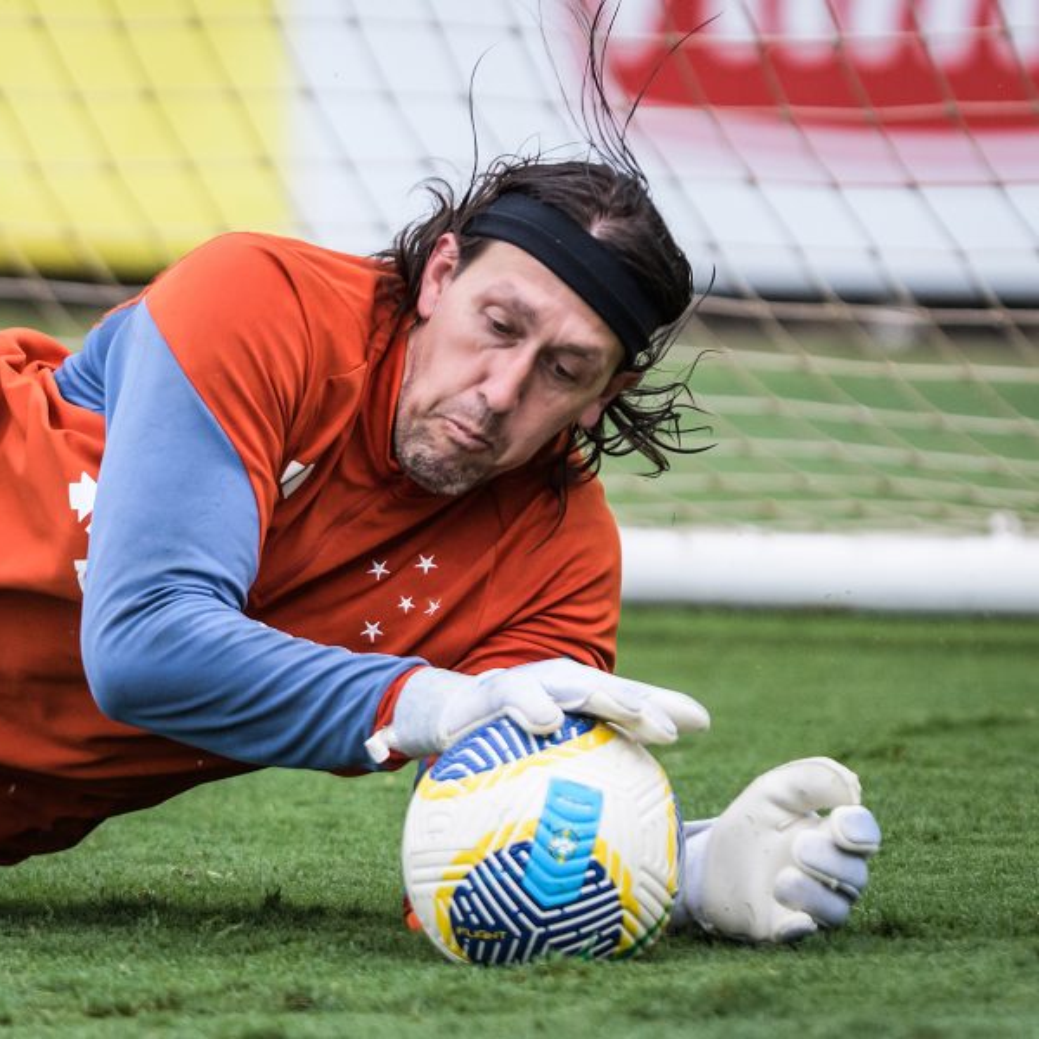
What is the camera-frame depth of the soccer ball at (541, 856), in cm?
1160.1
